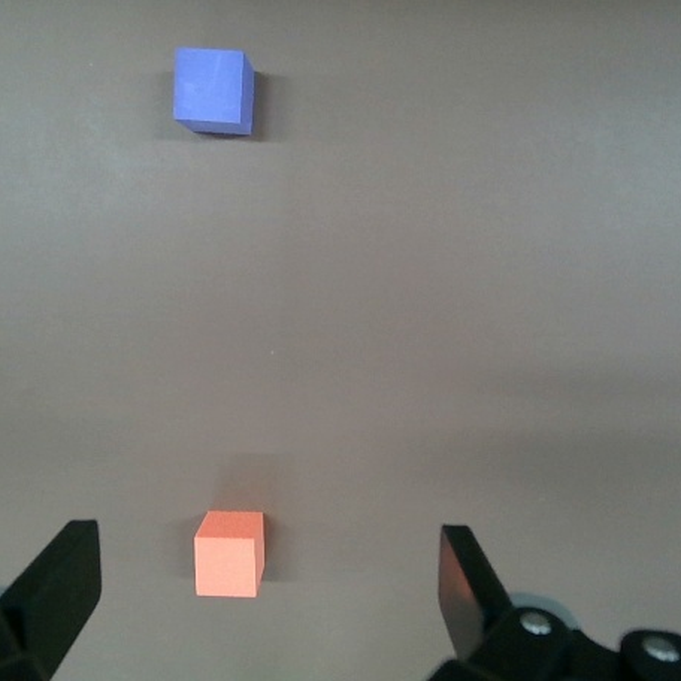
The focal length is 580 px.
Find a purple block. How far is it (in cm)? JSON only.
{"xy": [212, 90], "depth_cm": 49.6}
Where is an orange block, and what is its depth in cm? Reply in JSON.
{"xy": [230, 554], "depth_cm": 56.7}
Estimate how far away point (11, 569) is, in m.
0.645
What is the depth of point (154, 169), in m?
0.569
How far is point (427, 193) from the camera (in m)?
0.560
